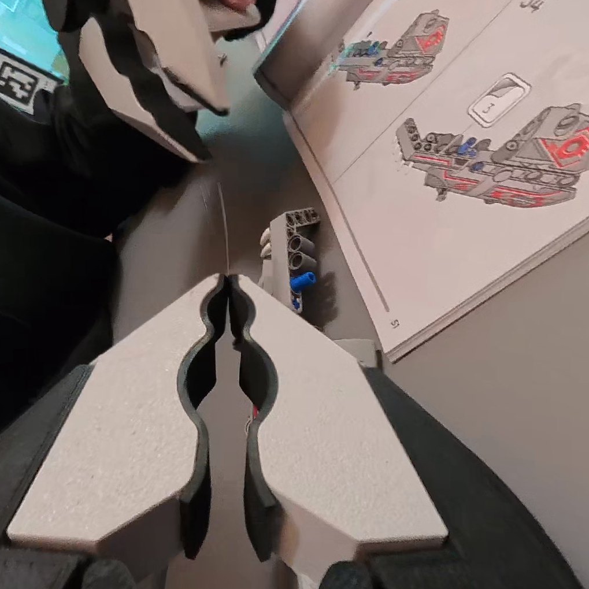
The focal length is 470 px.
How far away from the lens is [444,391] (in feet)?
0.452

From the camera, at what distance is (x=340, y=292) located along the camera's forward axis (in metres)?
0.187

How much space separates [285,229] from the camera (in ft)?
0.632

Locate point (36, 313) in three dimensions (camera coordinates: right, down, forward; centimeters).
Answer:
(-20.2, 1.6, 33.7)

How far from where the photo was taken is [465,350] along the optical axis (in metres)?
0.138

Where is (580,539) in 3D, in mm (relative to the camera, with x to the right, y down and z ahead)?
(57, 50, 102)

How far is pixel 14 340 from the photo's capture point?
0.314 m

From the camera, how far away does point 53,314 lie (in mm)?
353

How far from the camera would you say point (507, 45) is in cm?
17.7

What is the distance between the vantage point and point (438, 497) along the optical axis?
0.235ft

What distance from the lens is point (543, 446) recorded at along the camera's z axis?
0.114m
